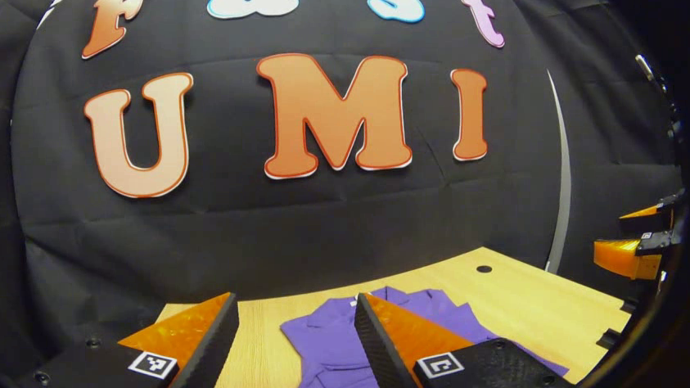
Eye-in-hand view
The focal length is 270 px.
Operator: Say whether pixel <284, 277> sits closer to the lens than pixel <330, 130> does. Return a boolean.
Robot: False
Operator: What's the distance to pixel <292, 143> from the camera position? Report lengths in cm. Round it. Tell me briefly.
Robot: Approximately 60 centimeters.
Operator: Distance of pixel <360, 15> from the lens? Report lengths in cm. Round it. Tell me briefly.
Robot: Roughly 58 centimeters.
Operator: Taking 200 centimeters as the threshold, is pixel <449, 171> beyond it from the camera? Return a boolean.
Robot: False
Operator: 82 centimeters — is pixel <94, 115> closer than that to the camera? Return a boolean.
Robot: True
